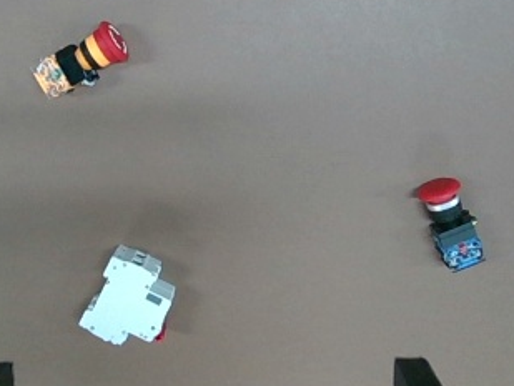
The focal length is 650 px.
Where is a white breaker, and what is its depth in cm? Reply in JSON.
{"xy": [127, 296], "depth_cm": 56.6}
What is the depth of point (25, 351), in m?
0.613
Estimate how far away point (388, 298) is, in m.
0.599
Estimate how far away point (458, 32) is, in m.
0.560
